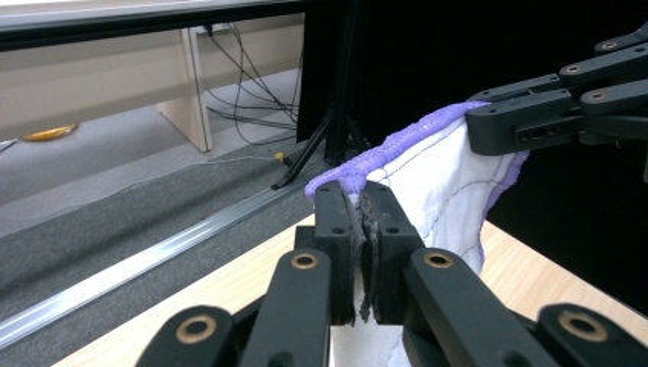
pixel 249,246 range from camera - 127.3 centimeters.
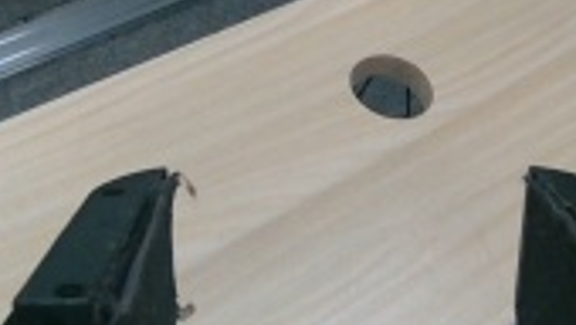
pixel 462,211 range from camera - 38.1 centimeters.
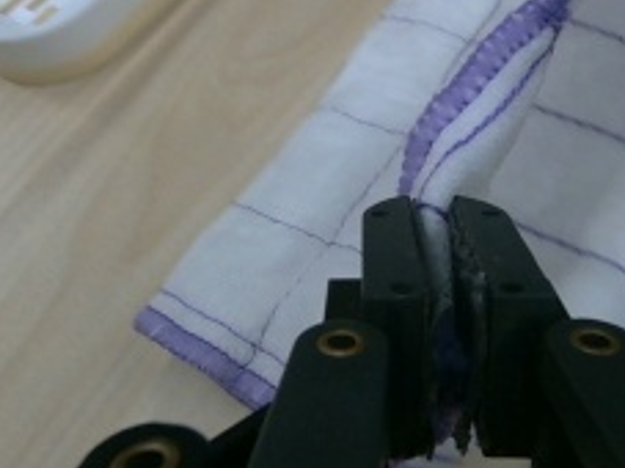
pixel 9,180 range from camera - 22.3 centimeters.
